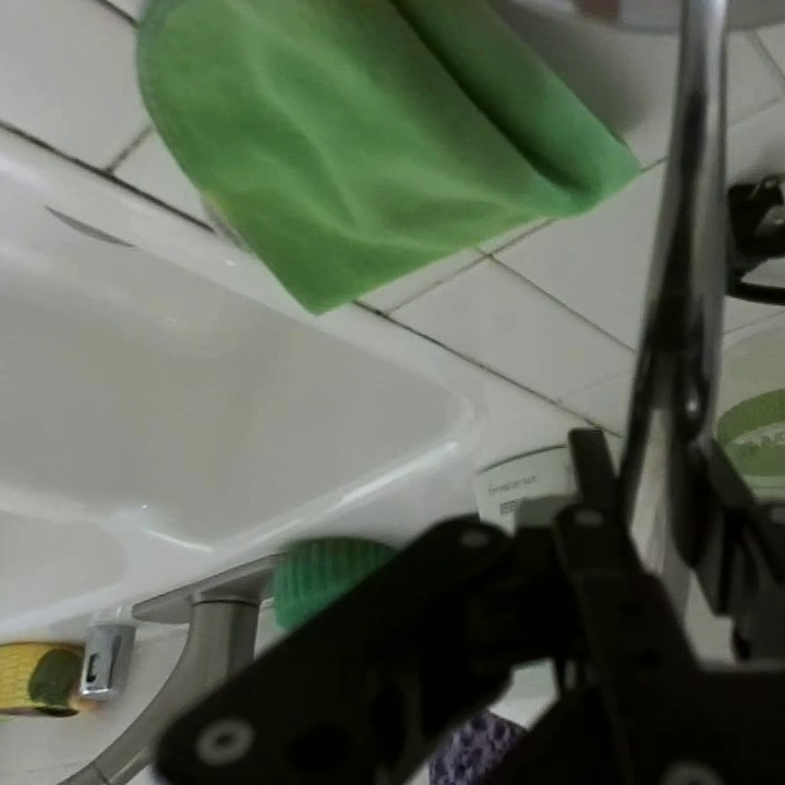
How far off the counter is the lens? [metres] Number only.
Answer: 0.18
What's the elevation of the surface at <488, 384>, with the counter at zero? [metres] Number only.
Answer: 0.00
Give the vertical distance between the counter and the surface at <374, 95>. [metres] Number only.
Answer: 0.03
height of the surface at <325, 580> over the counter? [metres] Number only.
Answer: 0.03
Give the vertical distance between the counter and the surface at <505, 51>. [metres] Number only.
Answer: 0.02
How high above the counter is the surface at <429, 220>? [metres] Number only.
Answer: 0.02
